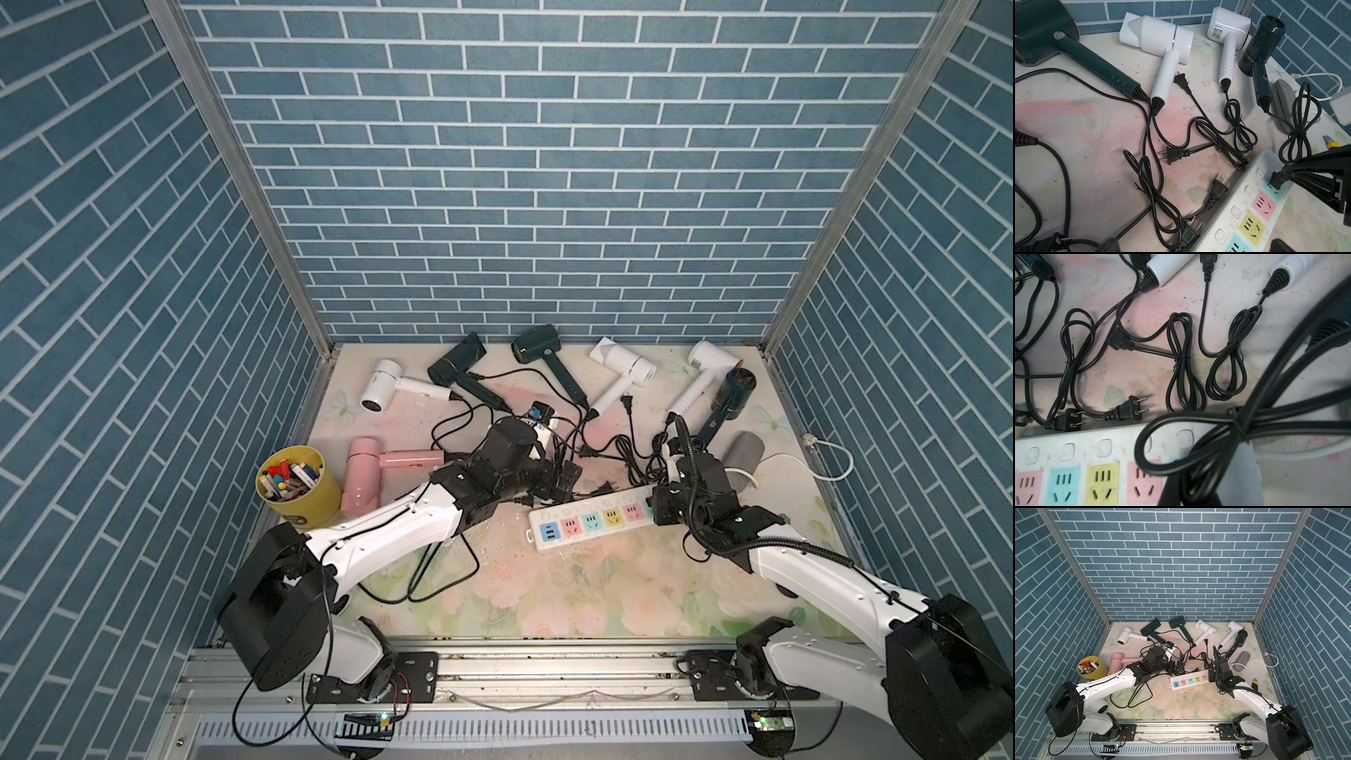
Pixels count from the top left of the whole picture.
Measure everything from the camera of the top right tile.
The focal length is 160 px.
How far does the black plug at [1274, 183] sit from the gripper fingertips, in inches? 8.4
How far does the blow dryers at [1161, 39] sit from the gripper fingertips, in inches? 14.4
